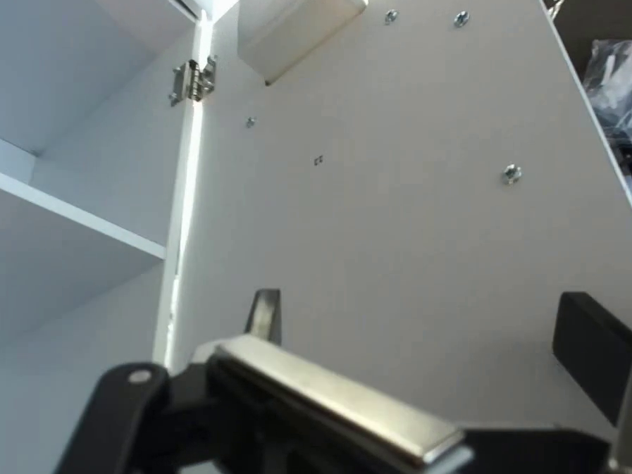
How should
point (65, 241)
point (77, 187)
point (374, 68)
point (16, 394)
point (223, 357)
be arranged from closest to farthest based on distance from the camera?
point (223, 357) → point (374, 68) → point (65, 241) → point (16, 394) → point (77, 187)

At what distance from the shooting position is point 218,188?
0.347 meters

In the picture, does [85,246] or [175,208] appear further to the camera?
[175,208]

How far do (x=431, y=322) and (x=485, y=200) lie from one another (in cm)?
5.2

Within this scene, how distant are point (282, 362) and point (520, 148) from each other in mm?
143

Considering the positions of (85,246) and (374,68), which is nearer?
(374,68)

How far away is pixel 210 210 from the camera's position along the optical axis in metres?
0.344

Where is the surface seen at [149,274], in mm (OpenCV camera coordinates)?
(-107, 24, 336)

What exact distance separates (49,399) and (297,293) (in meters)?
0.216

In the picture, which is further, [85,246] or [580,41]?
[580,41]

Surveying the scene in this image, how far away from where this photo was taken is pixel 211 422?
0.114 m

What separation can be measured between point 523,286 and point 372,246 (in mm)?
73

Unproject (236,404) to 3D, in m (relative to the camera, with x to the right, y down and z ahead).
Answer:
(-0.016, 0.034, 0.104)

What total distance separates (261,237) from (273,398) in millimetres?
199

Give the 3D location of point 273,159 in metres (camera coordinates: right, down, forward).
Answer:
(-0.026, -0.047, 0.317)

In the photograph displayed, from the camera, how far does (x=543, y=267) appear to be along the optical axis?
0.576 ft

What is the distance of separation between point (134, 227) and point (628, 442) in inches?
13.87

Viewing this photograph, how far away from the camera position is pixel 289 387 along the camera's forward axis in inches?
3.67

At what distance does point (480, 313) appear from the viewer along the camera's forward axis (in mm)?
184

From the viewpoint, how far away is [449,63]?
24.5 centimetres

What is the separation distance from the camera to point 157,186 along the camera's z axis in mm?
383

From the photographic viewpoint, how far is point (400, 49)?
0.898 feet

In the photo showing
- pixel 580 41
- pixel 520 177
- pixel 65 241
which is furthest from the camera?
pixel 580 41
